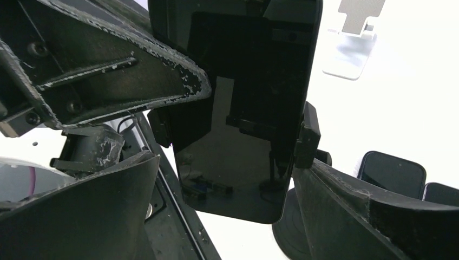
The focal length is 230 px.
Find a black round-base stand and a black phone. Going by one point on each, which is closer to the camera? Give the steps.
Black round-base stand: pixel (289, 232), depth ≈ 31.9 cm
Black phone: pixel (231, 131), depth ≈ 12.1 cm
Compare the depths: 12.1 < 31.9
Answer: black phone
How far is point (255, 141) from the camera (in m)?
0.121
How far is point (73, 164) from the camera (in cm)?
31.7
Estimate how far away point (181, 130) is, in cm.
12.8
